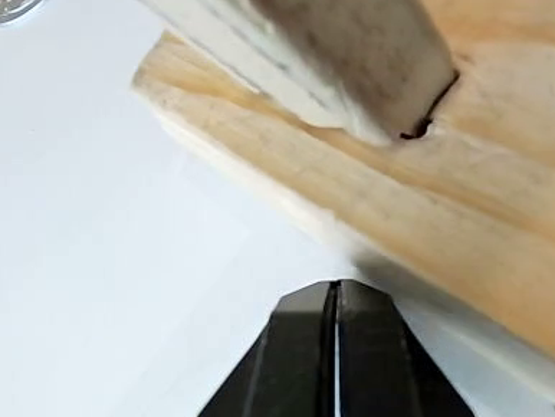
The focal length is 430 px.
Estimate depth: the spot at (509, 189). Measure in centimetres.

About 6.8 cm.

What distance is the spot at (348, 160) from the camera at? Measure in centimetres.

About 8.6 cm.

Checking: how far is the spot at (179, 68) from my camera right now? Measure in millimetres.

About 134 mm.

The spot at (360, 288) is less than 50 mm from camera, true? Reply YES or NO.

NO.

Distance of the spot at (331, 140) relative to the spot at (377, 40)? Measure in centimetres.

About 2.1 cm.

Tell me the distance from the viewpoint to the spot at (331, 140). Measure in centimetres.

About 9.0 cm.

